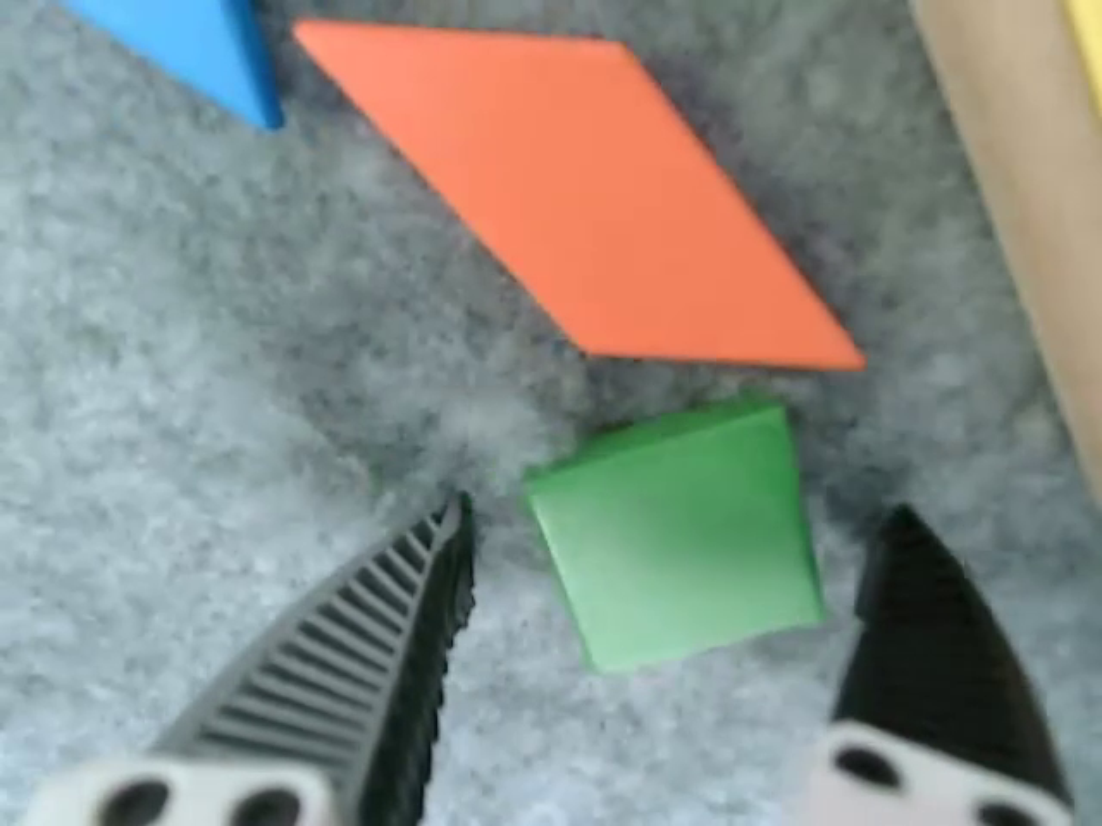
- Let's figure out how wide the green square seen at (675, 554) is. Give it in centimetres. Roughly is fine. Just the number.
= 3
